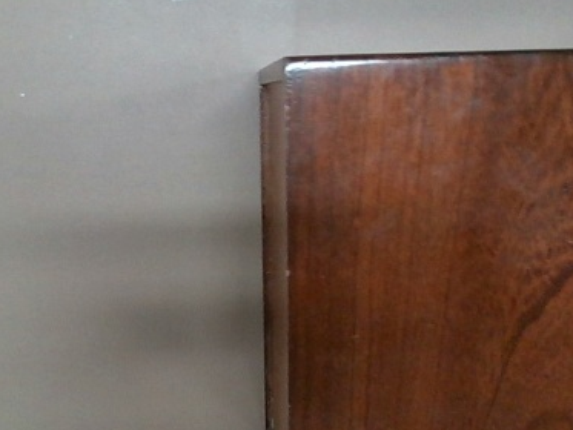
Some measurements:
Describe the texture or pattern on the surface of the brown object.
It has a glossy wood grain with darker streaks running through it.
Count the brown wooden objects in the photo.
There is one brown wooden object.
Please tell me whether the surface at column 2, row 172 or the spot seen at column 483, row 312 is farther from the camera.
the surface at column 2, row 172
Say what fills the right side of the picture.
A polished brown wooden panel or block
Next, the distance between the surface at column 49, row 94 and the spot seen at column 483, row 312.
about 14.6 in
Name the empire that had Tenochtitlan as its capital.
Tenochtitlan was the capital of the Aztec Empire.
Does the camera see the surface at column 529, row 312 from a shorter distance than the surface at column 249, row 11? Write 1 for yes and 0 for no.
1
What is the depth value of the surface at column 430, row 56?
about 12.3 in
